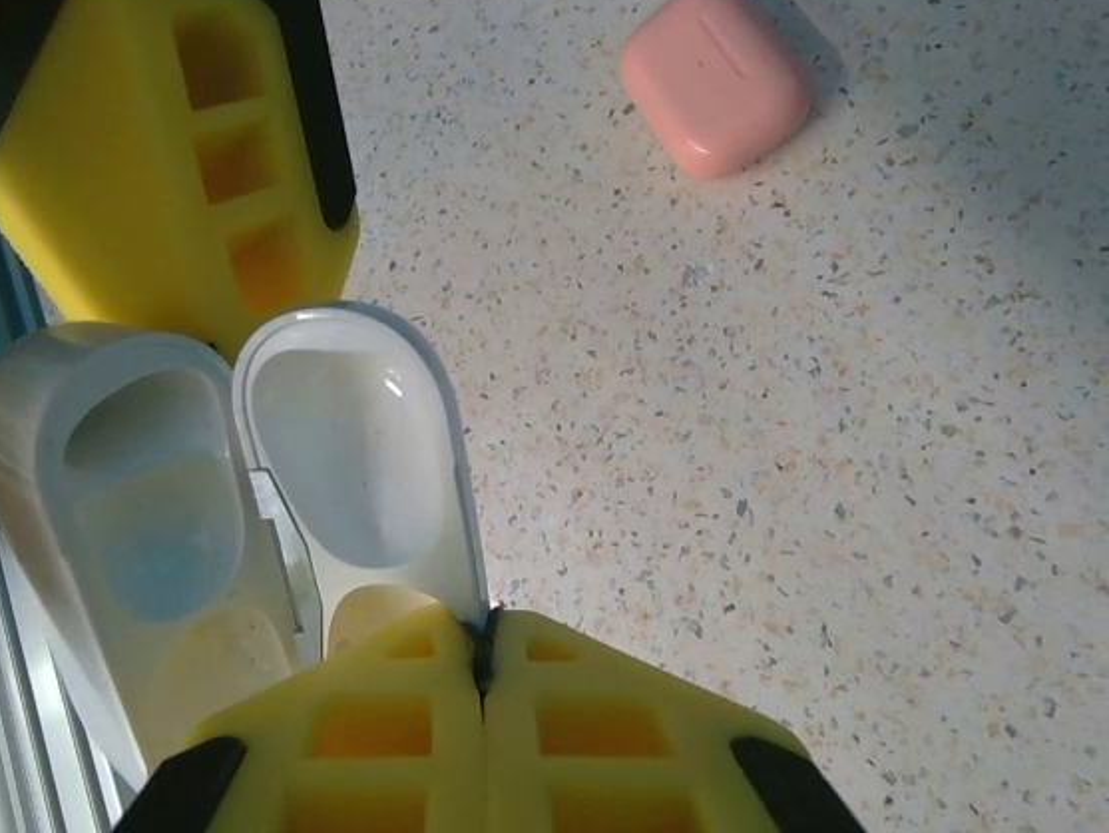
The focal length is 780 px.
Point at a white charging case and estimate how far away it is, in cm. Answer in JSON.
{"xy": [136, 497], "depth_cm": 8.2}
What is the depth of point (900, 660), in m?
0.204
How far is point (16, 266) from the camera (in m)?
0.438
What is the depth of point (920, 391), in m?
0.211
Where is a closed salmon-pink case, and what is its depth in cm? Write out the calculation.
Location: (715, 76)
Opposite edges: (664, 5), (767, 154)
Size in pixels = √((767 − 664)² + (154 − 5)²) = 181 px
Actual size ≈ 5.8 cm
Distance = focal length × actual size ÷ size in pixels = 780 × 5.8 ÷ 181 = 25.0 cm
